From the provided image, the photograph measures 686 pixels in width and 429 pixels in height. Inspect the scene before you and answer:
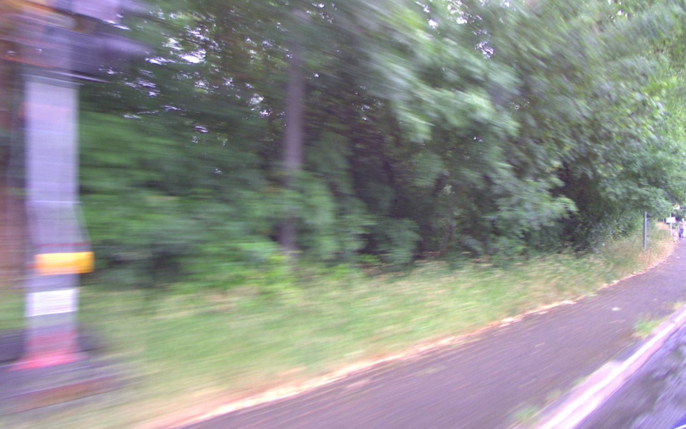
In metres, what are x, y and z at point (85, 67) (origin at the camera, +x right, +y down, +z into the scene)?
(-1.64, -0.90, 2.75)

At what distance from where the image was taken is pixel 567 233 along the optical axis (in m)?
13.7

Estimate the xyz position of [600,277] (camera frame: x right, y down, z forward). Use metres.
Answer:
(5.02, 1.18, 9.17)

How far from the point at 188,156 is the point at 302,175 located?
5.56 feet

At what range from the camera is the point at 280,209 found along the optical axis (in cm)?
566

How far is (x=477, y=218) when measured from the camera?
10378 mm

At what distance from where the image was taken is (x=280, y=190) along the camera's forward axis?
586cm

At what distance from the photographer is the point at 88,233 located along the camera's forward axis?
4.26 metres

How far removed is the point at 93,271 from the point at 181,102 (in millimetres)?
2178

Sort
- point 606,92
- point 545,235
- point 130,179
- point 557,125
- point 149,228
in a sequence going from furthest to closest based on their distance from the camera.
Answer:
point 545,235 → point 557,125 → point 606,92 → point 130,179 → point 149,228

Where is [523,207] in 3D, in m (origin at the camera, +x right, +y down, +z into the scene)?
(2.95, -0.12, 7.60)

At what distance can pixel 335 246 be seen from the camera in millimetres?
6477

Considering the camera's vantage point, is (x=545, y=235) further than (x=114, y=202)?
Yes

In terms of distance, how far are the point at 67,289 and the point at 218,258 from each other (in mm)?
1820

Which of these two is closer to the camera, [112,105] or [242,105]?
[112,105]

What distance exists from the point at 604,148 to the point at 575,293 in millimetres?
4221

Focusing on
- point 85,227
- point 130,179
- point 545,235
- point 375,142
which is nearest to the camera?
point 85,227

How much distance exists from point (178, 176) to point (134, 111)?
1.01 metres

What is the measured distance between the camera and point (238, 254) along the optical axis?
5.11 meters

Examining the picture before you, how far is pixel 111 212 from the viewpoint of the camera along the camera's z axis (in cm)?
440

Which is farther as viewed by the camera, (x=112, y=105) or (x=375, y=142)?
(x=375, y=142)

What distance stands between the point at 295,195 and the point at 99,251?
2.78m

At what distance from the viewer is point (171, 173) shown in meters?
5.22
